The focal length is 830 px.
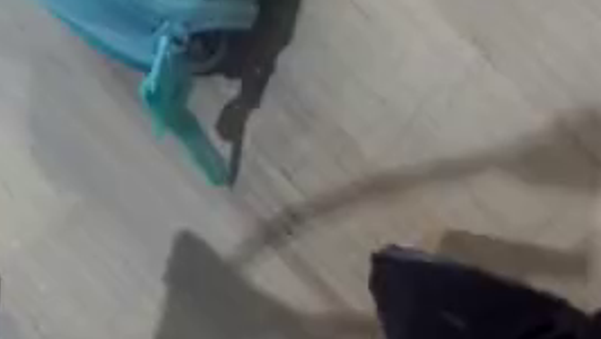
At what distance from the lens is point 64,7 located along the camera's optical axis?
8.35 inches

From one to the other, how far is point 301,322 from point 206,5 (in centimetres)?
11.3

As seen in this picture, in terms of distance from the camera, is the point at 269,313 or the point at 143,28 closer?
the point at 143,28

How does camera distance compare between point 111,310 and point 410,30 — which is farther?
point 111,310

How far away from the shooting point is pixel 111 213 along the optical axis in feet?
0.974

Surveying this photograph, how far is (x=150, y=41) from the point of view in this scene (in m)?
0.226

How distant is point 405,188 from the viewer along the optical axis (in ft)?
0.881

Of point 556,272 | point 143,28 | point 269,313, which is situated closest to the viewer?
point 143,28

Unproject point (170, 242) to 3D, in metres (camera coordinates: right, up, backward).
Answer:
(-0.046, -0.026, -0.292)

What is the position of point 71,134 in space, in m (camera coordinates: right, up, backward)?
(-0.085, 0.013, -0.299)

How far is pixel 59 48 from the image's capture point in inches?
11.74

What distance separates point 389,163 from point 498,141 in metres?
0.033

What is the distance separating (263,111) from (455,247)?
0.248 ft

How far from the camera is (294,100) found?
276mm

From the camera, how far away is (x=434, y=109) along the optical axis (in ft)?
0.868

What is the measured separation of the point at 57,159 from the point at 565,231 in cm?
17.5

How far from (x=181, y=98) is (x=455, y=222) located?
0.093 metres

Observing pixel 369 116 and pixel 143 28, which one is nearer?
pixel 143 28

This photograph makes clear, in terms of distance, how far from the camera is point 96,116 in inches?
11.65

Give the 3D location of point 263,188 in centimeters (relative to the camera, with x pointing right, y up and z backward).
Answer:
(-1.3, -0.7, -28.1)

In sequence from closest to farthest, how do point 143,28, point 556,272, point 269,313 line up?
point 143,28 < point 556,272 < point 269,313

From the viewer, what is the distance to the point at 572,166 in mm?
255

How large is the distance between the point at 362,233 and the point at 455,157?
38 mm
